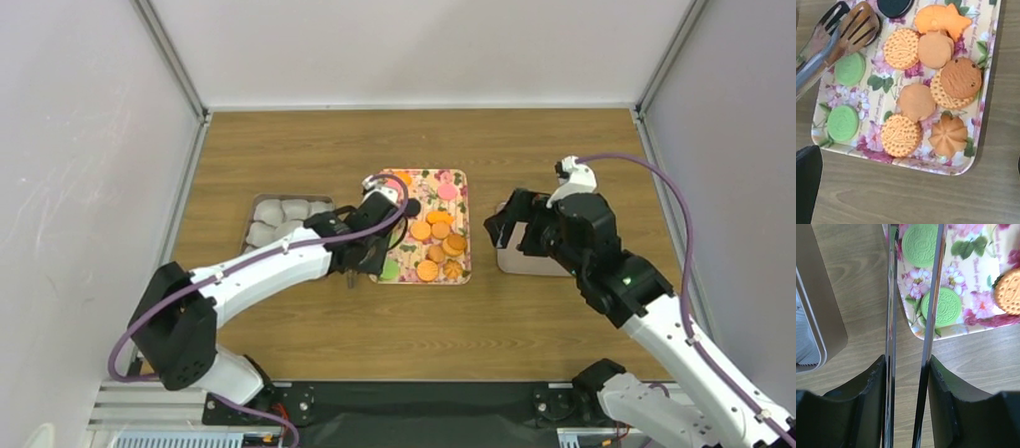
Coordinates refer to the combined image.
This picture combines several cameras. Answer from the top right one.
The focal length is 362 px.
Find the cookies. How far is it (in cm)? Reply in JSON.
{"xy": [901, 48], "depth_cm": 40.5}
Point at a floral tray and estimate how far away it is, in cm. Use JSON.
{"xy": [984, 5], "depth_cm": 38.3}
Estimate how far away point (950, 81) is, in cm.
36.2
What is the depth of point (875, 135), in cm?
41.7
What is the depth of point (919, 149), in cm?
38.9
